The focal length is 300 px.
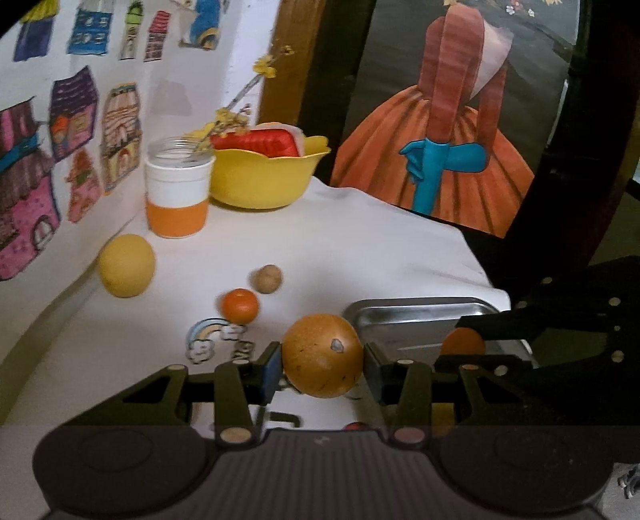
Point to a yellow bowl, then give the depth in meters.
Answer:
[263,176], 0.360 meters

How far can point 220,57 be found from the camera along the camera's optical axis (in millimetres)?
377

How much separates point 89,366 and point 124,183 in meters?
0.19

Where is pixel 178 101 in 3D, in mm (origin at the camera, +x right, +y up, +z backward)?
(-194, 236, -313)

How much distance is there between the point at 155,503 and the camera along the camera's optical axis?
0.03 meters

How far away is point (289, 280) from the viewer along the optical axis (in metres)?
0.32

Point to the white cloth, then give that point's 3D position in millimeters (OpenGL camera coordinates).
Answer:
(340, 248), at (24, 37, -394)

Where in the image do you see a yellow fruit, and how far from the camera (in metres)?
(127, 271), 0.218 metres

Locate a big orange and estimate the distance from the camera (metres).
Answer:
(322, 355), 0.144 metres

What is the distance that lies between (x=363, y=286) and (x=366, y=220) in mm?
180

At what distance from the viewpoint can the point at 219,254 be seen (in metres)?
0.33

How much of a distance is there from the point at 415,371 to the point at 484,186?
33.69 inches

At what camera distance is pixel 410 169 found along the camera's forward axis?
758 mm

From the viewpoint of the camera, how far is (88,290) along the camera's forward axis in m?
0.22

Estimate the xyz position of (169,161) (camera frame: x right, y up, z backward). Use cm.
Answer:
(-16.8, 12.6, -27.6)

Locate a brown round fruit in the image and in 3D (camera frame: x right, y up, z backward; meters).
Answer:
(267,279), at (-0.053, -0.002, -0.280)

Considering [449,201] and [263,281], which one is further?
[449,201]

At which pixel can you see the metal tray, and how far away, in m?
(420, 315), 0.303 m

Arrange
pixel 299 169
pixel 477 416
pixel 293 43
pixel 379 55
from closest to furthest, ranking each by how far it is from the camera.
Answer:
pixel 477 416 → pixel 299 169 → pixel 293 43 → pixel 379 55

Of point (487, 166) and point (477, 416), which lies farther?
point (487, 166)

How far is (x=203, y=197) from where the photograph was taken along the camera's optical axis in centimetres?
32.5

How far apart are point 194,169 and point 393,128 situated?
1.933ft

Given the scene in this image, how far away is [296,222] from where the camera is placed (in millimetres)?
425
